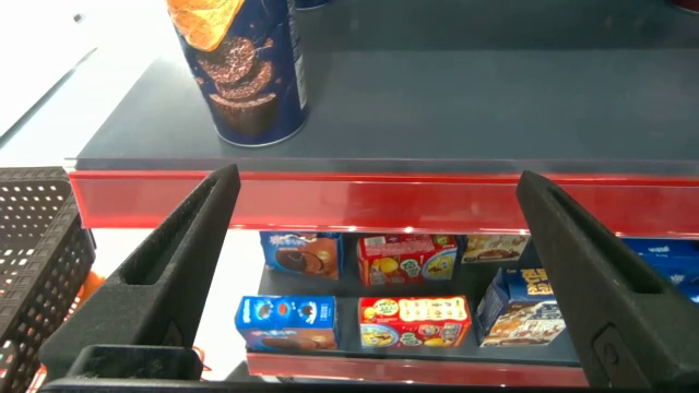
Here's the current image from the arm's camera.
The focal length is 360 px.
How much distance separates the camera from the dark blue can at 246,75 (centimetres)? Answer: It's roughly 18.9 centimetres from the lens.
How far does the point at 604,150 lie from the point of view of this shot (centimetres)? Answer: Close to 21.4 centimetres.
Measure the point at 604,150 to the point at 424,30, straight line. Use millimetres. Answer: Roughly 181 millimetres.
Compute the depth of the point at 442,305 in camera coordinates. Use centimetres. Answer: Close to 48.4 centimetres.
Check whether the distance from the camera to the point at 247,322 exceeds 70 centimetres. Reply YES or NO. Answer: NO
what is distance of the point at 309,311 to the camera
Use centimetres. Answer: Depth: 48.3 centimetres.
